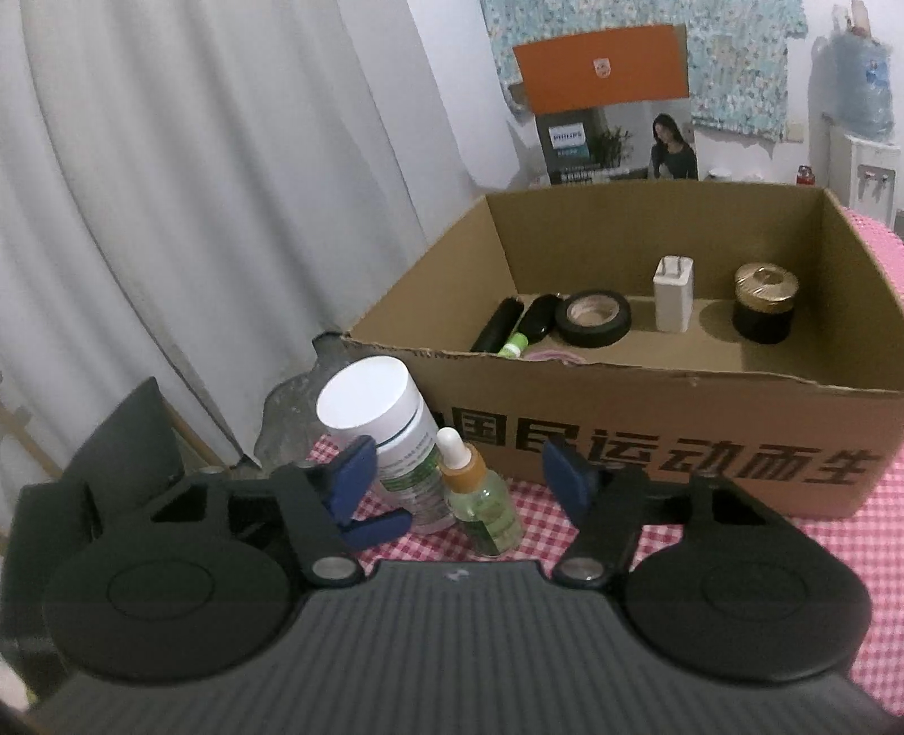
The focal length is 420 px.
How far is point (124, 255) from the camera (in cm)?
78.5
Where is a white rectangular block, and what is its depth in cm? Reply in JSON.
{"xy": [673, 294], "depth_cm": 29.2}
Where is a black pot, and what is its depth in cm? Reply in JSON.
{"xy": [766, 303], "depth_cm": 25.0}
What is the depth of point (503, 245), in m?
0.396
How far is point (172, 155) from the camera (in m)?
0.850
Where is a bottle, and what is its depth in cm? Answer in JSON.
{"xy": [481, 498], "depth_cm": 18.6}
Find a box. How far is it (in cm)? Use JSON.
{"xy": [678, 407], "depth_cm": 15.1}
